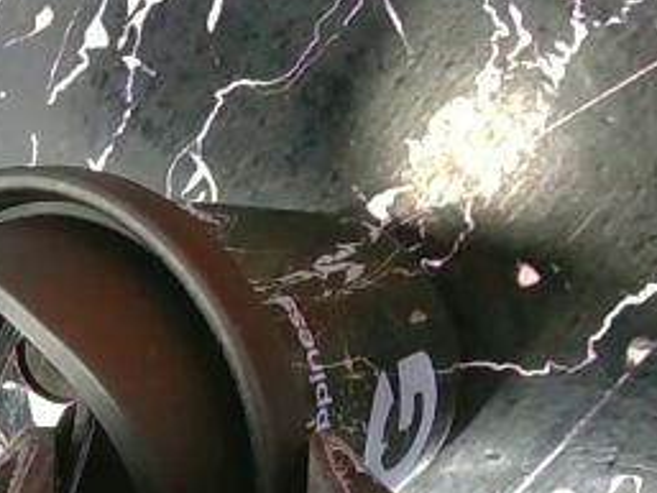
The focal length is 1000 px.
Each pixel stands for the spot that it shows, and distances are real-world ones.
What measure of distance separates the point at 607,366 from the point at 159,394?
0.113 m

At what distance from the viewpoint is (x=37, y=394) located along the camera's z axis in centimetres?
14.4

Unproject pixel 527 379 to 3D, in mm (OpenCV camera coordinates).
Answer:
(42, 29, 219)

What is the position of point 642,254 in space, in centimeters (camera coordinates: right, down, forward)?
(6.1, 0.2, 20.8)

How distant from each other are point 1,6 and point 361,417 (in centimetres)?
18.6

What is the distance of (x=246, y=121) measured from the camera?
0.824 ft

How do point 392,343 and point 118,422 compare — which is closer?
point 118,422

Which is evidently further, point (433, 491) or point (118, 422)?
point (433, 491)

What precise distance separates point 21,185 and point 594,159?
4.68 inches

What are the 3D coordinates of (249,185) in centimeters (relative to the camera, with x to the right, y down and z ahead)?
(-2.0, -1.5, 25.1)

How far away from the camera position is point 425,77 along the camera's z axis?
0.229 metres

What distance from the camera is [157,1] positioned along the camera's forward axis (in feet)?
0.866

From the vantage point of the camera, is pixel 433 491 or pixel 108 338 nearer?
pixel 108 338

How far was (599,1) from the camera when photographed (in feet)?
0.695

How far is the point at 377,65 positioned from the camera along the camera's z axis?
234mm

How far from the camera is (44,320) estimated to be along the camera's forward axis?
0.426ft

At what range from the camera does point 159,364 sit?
133 millimetres

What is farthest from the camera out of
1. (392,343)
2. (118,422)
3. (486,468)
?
(486,468)

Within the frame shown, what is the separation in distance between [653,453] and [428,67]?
0.094 m

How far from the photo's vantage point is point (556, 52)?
21.6 cm

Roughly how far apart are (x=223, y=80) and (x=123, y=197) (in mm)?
117

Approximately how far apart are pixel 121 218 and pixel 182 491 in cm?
4.0

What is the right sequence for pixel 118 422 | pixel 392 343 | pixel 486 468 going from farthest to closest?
pixel 486 468, pixel 392 343, pixel 118 422
